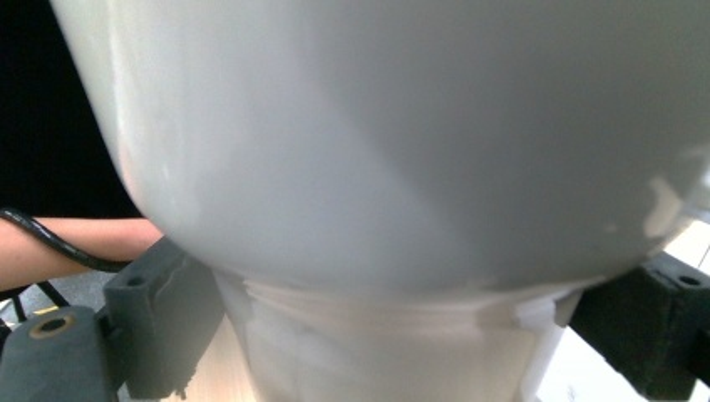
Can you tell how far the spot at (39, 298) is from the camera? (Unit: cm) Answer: Approx. 141.5 cm
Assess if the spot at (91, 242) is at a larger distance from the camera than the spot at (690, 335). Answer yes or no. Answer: Yes
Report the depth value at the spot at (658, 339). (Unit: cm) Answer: Approx. 6.5 cm
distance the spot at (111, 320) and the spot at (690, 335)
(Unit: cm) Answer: Approx. 10.3 cm
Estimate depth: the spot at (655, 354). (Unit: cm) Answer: Approx. 6.6 cm
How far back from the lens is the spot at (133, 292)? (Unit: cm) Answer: Approx. 6.2 cm
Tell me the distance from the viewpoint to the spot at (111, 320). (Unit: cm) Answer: Approx. 6.4 cm
